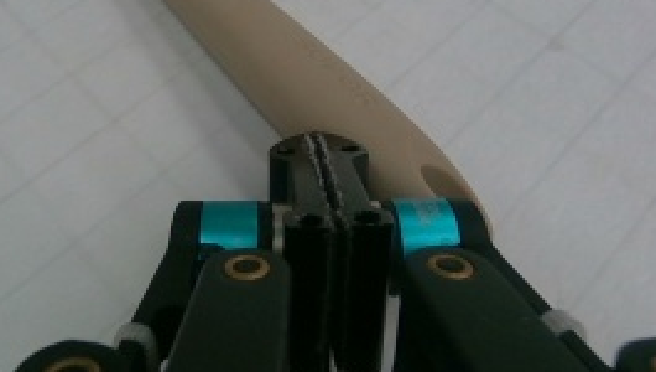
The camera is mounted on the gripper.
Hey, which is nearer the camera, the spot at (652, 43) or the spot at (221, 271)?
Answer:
the spot at (221, 271)
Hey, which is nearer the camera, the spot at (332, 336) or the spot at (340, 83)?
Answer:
the spot at (332, 336)
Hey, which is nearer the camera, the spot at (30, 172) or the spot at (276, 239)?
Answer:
the spot at (276, 239)
